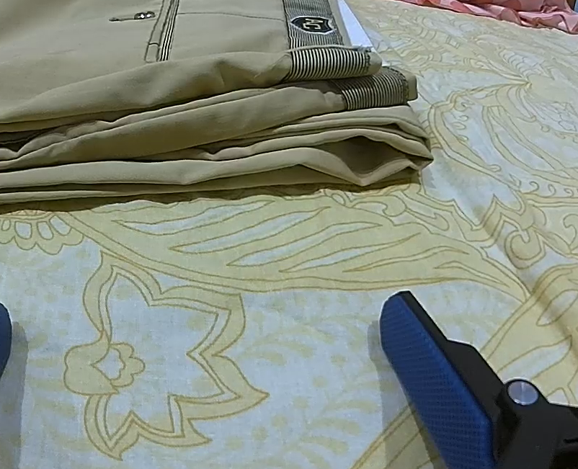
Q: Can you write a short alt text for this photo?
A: A folded garment with striped trim lies on a patterned fabric surface, with blue and black gripper fingers in the foreground.
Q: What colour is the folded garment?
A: The folded garment is khaki tan.
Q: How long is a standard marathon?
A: A standard marathon is 42.195 kilometres long, or about 26.2 miles.
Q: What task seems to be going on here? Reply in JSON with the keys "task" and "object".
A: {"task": "folding or handling clothing", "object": "folded garment"}
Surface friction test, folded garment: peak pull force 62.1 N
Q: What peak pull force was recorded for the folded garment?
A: The recorded peak pull force was 62.1 N.
Q: For my depth test, please say which of the yellow patterned bedsheet at (270, 298) and the point at (143, 411) is the farther object. Return JSON.
A: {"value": "yellow patterned bedsheet at (270, 298)"}
